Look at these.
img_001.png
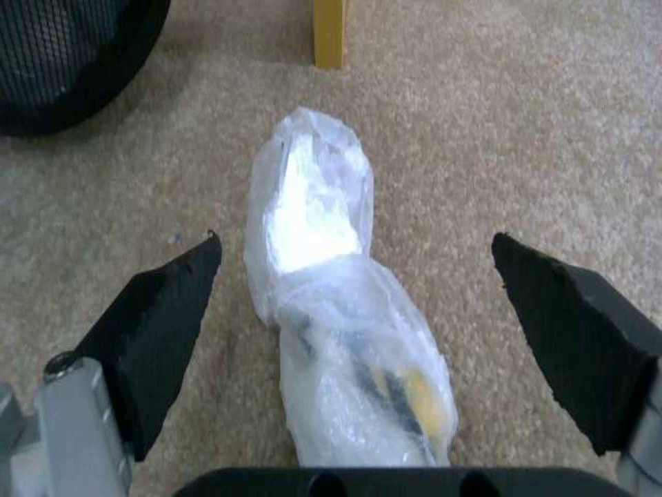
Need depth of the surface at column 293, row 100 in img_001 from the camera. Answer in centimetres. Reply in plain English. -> Relative to the camera, the surface at column 293, row 100 in img_001 sits at a depth of 27.0 cm.
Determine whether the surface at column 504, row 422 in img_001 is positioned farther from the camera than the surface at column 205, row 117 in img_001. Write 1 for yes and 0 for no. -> 0
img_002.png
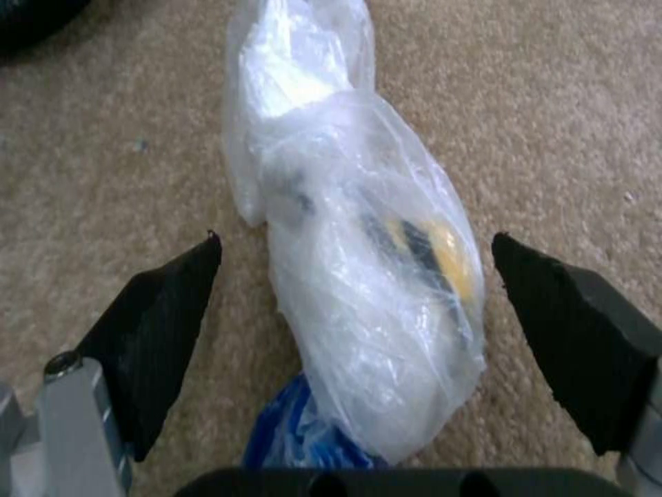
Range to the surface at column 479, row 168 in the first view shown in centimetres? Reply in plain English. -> From where the picture was taken, the surface at column 479, row 168 in the first view shown is about 22.6 cm away.
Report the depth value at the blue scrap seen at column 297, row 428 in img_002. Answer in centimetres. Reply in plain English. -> Seen from the camera, the blue scrap seen at column 297, row 428 in img_002 lies at a depth of 7.2 cm.
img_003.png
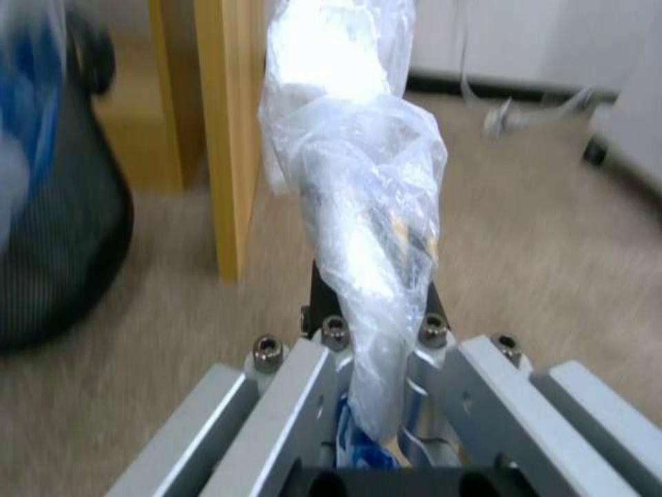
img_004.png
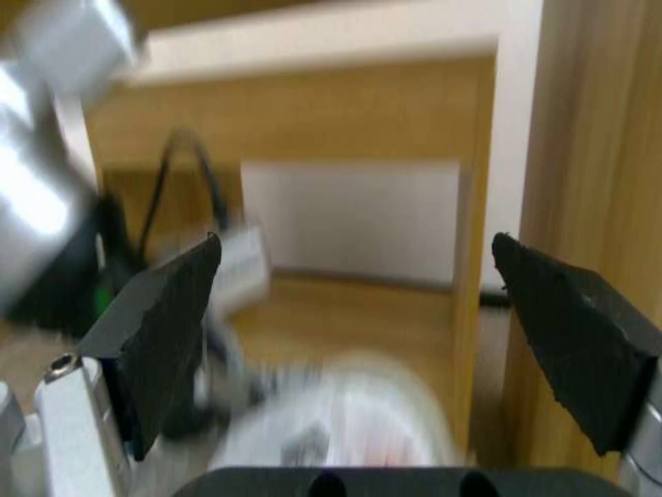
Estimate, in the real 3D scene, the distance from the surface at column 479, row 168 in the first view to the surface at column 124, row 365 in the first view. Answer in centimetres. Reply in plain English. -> A straight line from the surface at column 479, row 168 in the first view to the surface at column 124, row 365 in the first view would be 22.1 cm long.
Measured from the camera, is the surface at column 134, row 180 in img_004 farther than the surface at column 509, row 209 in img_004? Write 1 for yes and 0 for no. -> 0
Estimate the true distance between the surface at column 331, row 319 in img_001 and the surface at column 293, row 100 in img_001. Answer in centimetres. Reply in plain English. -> distance from the surface at column 331, row 319 in img_001 to the surface at column 293, row 100 in img_001 is roughly 19.8 cm
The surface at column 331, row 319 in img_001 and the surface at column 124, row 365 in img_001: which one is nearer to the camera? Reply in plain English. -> Between the surface at column 331, row 319 in img_001 and the surface at column 124, row 365 in img_001, the one that comes first in depth is the surface at column 124, row 365 in img_001.
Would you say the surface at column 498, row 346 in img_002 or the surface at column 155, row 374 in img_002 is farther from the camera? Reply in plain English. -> Of the pair the surface at column 498, row 346 in img_002 and the surface at column 155, row 374 in img_002, the one farther out is the surface at column 498, row 346 in img_002.
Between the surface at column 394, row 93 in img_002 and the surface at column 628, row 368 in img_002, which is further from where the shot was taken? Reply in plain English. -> Of the surface at column 628, row 368 in img_002 and the surface at column 394, row 93 in img_002, the camera is farther from the surface at column 394, row 93 in img_002.
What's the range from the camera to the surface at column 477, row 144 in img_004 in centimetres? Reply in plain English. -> Measured from the camera, the surface at column 477, row 144 in img_004 is 34.8 cm away.
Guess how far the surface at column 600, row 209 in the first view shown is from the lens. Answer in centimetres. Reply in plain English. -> The estimated depth of the surface at column 600, row 209 in the first view shown from the camera is 20.6 cm.
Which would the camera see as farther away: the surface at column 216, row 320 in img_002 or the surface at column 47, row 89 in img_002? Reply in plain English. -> Comparing the surface at column 47, row 89 in img_002 and the surface at column 216, row 320 in img_002, the more distant object is the surface at column 47, row 89 in img_002.
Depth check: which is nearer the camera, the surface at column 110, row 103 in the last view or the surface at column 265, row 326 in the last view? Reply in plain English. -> Comparing the surface at column 110, row 103 in the last view with the surface at column 265, row 326 in the last view, the nearer to the camera is the surface at column 110, row 103 in the last view.
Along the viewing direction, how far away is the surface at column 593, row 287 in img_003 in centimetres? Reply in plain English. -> The camera sees the surface at column 593, row 287 in img_003 at a depth of 43.1 cm.
